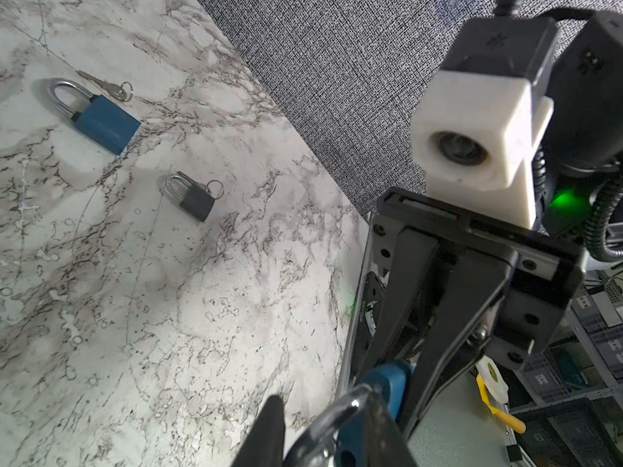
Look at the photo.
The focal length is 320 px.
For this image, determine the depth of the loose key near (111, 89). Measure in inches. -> 13.0 in
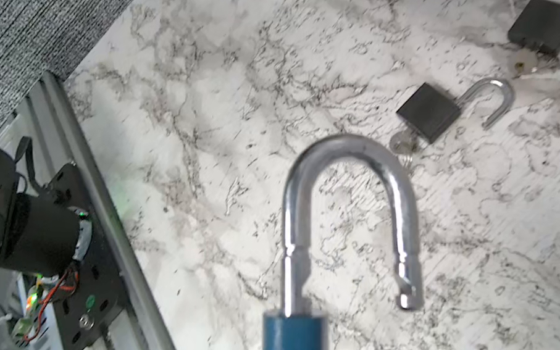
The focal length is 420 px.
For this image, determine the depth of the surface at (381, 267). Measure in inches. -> 10.0 in
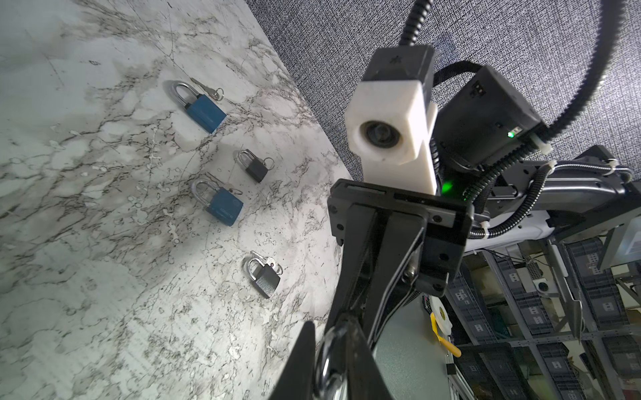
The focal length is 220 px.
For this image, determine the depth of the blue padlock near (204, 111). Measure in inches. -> 12.2 in
